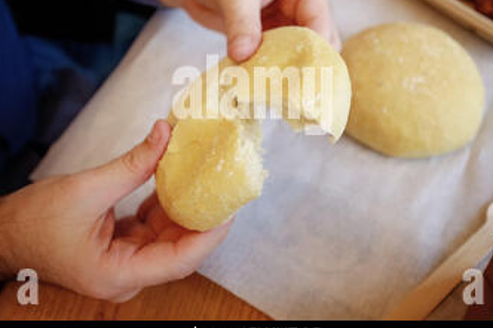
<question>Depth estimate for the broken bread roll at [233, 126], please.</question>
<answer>About 30.8 cm</answer>
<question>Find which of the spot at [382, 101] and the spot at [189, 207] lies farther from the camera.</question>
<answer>The spot at [382, 101]</answer>
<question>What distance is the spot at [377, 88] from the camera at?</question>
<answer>About 42.4 cm</answer>
